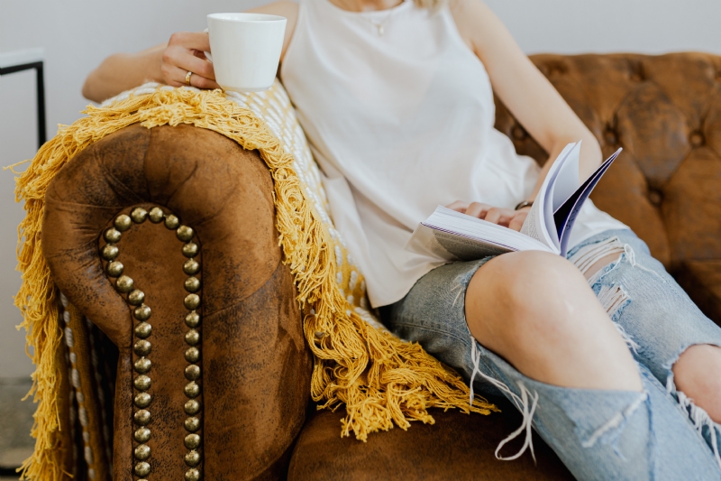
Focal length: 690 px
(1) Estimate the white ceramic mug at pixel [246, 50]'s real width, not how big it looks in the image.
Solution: 3.5 in
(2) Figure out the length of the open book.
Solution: 10.9 in
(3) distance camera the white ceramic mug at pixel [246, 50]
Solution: 30.5 in
